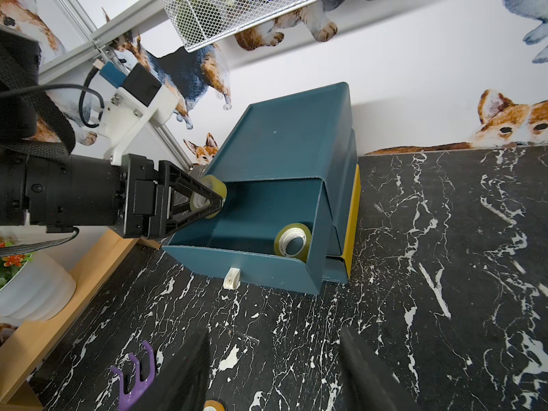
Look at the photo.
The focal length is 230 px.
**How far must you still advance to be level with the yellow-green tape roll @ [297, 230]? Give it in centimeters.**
17.7

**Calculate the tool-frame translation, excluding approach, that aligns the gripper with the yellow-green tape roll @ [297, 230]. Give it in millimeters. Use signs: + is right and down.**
[25, 60]

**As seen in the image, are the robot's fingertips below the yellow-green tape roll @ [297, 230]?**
yes

